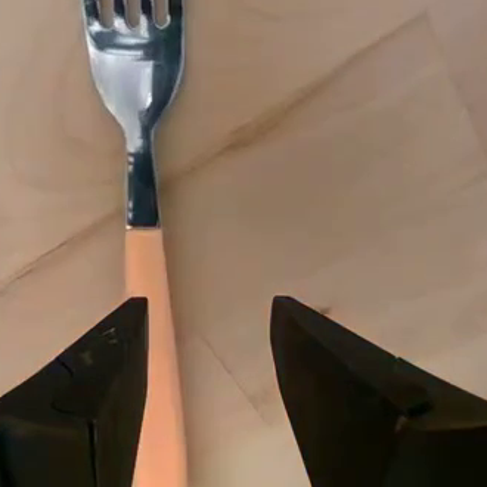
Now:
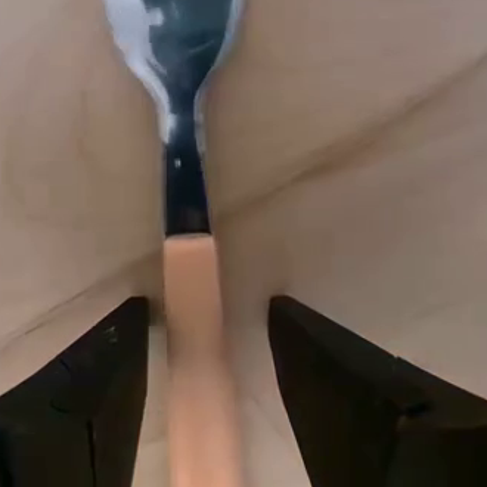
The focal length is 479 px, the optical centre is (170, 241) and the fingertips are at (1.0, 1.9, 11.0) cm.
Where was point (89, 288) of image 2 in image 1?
[68, 240]
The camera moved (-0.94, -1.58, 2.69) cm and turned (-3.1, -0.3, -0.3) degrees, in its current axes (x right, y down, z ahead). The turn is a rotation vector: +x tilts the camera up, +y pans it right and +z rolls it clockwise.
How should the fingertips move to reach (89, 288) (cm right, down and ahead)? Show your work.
In image 1: (68, 240)
Lens distortion: small
Corrected for the turn = (68, 240) rotated by (3.1, 0.3, 0.3) degrees = (71, 214)
Disparity in y = 214 − 288 = -74 px
Pixels from centre = 214 − 241 = -27 px
Depth = (focal length × move down − pixels from centre × move ahead) ÷ disparity = (479 × (-1.58) − (-27) × 2.69) ÷ (-74) = (-756.82 − (-72.63)) ÷ (-74) = -684.19 ÷ (-74) = 9.2 cm
Right of the camera = (x − centre x) × depth ÷ focal length = (89 − 170) × 9.2 ÷ 479 = -1.6 cm
Down from the camera = (y − centre y) × depth ÷ focal length = (288 − 241) × 9.2 ÷ 479 = 0.9 cm
Offset = (right, down, depth) − fingertips = (-1.6, 0.9, 9.2) − (1.0, 1.9, 11.0) = (-2.6, -1.0, -1.8) cm
If I closed now, would that point be between the fingertips? maybe
